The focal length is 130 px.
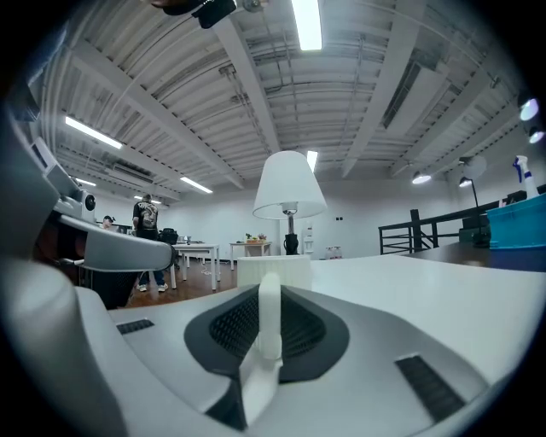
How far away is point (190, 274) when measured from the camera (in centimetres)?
240.4

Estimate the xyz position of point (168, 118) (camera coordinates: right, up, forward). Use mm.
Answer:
(-1628, 1554, 1370)

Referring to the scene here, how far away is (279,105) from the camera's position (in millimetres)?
1595

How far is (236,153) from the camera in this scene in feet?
9.065

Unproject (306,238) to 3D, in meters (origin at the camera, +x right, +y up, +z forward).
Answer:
(0.859, -0.533, 3.171)

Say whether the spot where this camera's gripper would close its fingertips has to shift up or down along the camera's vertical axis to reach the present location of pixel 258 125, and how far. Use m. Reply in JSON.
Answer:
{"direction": "up", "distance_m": 1.687}

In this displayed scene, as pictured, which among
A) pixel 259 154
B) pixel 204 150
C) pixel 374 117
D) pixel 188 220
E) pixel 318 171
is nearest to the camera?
pixel 374 117

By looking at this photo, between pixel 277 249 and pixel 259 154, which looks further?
pixel 277 249

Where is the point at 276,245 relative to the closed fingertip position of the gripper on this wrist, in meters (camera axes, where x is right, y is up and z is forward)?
(0.126, -0.758, 3.579)

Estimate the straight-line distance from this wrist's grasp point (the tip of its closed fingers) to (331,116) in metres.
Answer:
2.614

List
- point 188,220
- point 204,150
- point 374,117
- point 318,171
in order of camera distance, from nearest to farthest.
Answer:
point 374,117 → point 204,150 → point 318,171 → point 188,220

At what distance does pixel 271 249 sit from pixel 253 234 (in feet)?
2.334

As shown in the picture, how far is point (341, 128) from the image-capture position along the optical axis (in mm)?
1980

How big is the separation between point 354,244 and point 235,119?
399.8 cm

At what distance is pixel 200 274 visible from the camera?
8.120 ft

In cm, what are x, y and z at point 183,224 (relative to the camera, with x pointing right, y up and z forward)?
(-340.4, -28.2, 435.7)

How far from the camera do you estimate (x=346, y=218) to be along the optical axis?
329.8 cm

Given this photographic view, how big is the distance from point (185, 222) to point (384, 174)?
7.052 metres

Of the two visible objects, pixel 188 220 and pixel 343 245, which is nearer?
pixel 343 245

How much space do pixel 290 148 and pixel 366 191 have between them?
2.525 metres

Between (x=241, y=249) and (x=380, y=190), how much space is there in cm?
460.7

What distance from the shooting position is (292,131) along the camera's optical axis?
2.149 meters

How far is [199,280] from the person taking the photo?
2082 millimetres

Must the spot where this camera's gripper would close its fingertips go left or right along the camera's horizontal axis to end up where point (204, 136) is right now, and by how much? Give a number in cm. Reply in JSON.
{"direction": "left", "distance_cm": 133.4}

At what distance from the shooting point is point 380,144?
2.231 metres

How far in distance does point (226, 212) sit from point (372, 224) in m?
4.471

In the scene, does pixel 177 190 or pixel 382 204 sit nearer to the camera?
pixel 382 204
